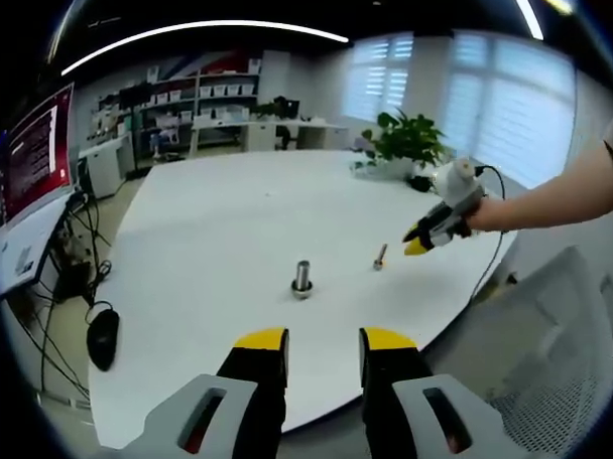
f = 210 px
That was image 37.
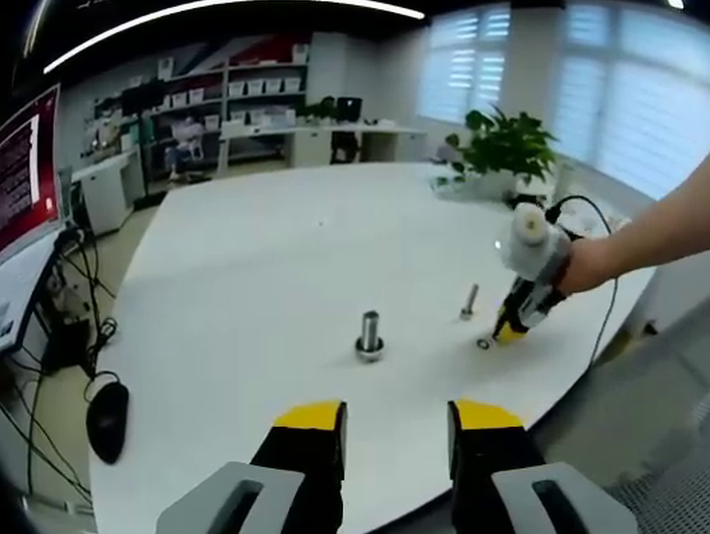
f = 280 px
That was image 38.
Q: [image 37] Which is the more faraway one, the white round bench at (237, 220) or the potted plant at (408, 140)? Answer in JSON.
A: {"answer": "potted plant"}
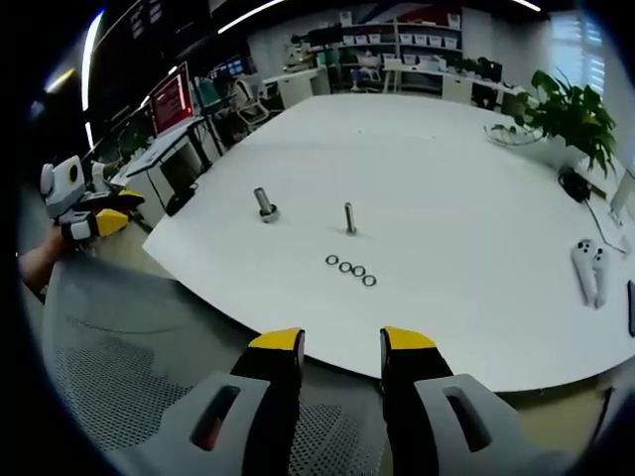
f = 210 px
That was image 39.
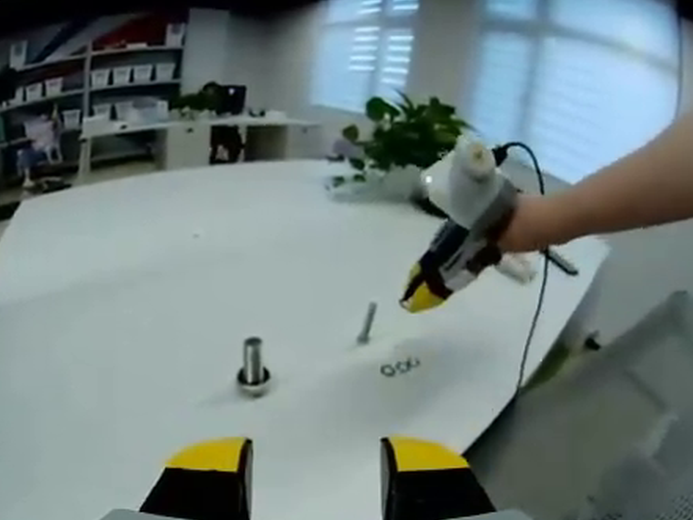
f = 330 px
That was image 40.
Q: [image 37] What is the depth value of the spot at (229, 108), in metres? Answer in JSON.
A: {"answer_m": 4.2}
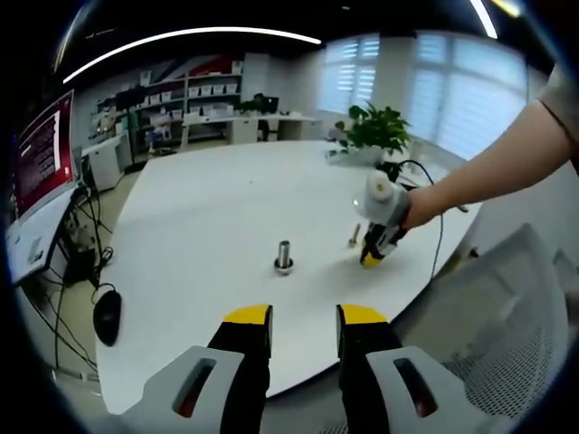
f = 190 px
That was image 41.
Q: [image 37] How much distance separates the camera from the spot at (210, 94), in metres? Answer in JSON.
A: {"answer_m": 3.8}
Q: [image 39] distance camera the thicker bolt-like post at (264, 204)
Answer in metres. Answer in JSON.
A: {"answer_m": 0.4}
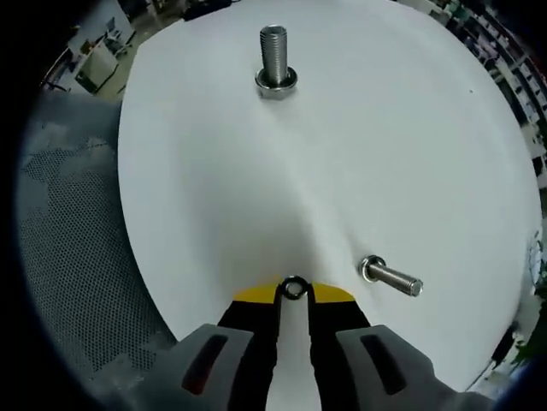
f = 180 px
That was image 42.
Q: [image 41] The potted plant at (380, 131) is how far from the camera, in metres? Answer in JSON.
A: {"answer_m": 0.8}
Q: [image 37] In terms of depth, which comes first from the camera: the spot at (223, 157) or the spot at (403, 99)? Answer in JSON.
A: {"answer": "spot at (223, 157)"}
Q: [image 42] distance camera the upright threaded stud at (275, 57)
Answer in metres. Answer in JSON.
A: {"answer_m": 0.1}
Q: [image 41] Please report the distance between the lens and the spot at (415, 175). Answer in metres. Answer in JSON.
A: {"answer_m": 1.0}
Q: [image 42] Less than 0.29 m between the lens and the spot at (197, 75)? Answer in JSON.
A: {"answer": true}
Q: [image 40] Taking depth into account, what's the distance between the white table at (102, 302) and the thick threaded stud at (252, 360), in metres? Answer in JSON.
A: {"answer_m": 0.3}
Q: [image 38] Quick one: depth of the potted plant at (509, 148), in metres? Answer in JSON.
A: {"answer_m": 0.8}
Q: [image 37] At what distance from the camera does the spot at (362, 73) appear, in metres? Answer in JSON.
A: {"answer_m": 3.1}
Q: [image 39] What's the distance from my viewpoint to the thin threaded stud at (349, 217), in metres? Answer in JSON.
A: {"answer_m": 0.3}
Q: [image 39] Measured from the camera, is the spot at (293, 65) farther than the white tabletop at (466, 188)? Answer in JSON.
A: {"answer": true}
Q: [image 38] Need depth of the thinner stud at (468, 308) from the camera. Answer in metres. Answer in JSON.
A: {"answer_m": 0.4}
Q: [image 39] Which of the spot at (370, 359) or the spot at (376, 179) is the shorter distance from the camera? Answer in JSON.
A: {"answer": "spot at (370, 359)"}
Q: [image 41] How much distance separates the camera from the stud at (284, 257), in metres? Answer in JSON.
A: {"answer_m": 0.3}
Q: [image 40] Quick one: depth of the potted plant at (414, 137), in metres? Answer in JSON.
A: {"answer_m": 0.9}
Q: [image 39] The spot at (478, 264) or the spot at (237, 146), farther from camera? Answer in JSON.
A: {"answer": "spot at (237, 146)"}
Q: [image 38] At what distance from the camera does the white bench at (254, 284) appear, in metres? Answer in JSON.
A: {"answer_m": 0.5}
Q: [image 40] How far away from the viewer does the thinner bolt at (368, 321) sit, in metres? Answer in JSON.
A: {"answer_m": 0.4}
